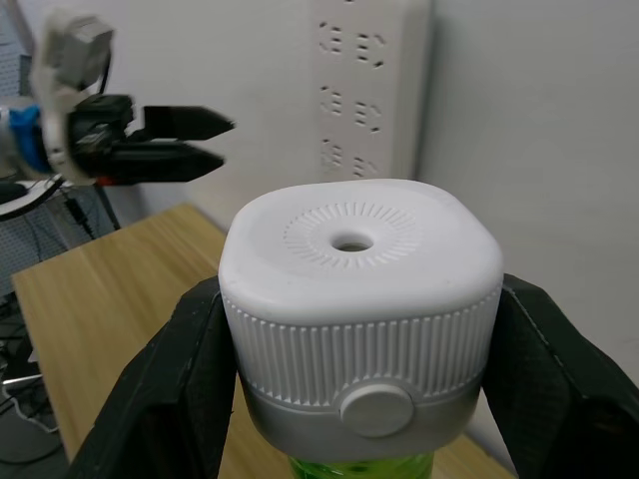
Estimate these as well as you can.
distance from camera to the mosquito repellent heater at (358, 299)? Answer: Approx. 64 mm.
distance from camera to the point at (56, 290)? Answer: Approx. 516 mm.
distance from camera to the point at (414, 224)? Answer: Approx. 86 mm.
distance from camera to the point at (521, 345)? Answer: Approx. 70 mm.
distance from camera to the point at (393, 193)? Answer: Approx. 100 mm.
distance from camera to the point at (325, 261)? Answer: Approx. 74 mm.
